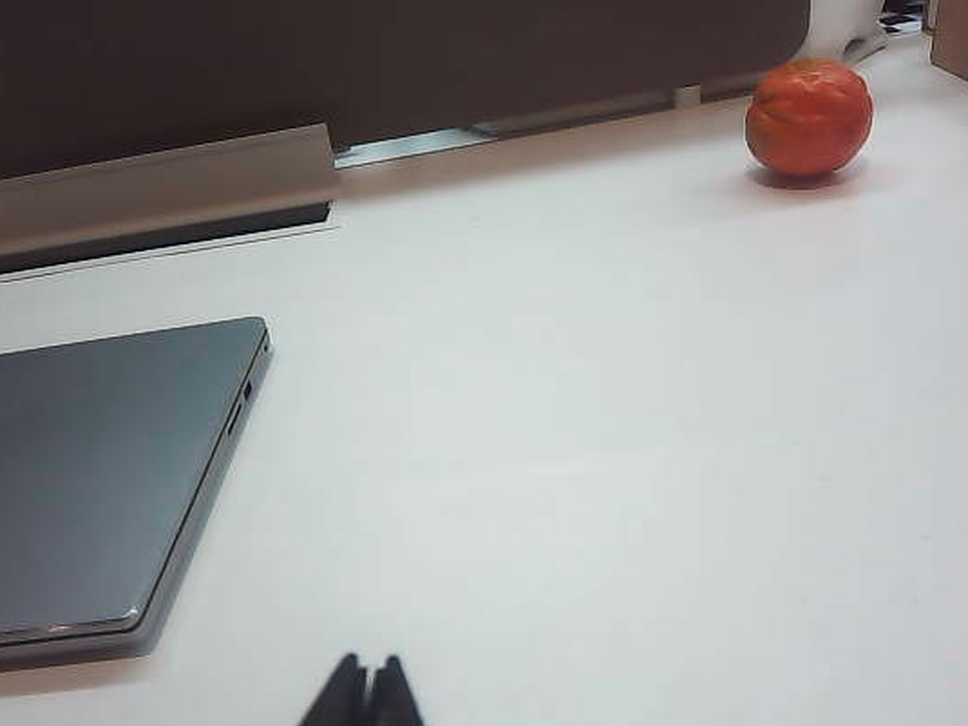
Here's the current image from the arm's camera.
Does the orange fruit near (811, 111) surpass 5 centimetres in width?
A) No
B) Yes
=> B) Yes
For the orange fruit near (811, 111) and the laptop near (38, 482), whose distance to the camera is larger?
A) the laptop
B) the orange fruit
=> B) the orange fruit
